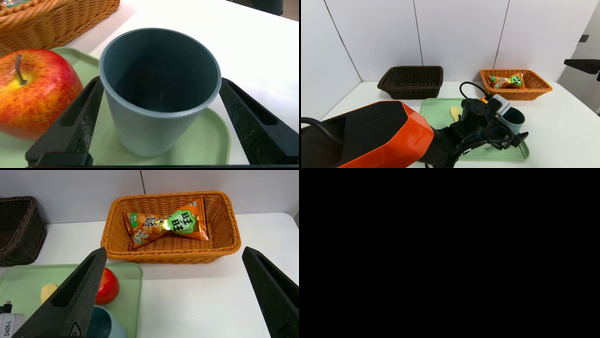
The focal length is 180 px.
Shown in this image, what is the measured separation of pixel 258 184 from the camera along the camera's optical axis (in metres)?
0.42

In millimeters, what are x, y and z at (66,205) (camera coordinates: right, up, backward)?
(-237, 138, -526)

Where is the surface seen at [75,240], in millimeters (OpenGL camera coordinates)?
(-216, 40, -535)

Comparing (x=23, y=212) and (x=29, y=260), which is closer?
(x=29, y=260)

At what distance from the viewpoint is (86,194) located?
1.595 feet

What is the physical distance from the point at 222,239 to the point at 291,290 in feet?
1.12

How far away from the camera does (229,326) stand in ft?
1.10

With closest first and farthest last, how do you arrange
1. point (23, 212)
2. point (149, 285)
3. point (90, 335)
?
point (90, 335) < point (149, 285) < point (23, 212)

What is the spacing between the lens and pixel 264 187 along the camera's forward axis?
16.92 inches

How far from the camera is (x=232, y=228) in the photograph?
0.36m

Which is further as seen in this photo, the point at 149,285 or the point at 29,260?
the point at 29,260

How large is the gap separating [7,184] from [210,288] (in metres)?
0.57

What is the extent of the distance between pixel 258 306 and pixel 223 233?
0.575ft

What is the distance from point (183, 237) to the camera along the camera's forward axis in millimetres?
465

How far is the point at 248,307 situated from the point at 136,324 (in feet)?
0.77

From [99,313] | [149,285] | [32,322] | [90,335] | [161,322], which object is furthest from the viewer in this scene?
[149,285]

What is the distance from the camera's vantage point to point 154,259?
41.7cm

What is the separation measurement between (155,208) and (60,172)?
0.24 m

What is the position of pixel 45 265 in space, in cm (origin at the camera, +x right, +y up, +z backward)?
(-27.6, -3.3, -48.4)

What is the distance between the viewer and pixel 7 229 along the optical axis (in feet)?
1.92

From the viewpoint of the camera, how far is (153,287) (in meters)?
0.41

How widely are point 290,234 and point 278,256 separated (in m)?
0.08

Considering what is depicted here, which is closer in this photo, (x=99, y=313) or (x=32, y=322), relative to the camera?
(x=32, y=322)
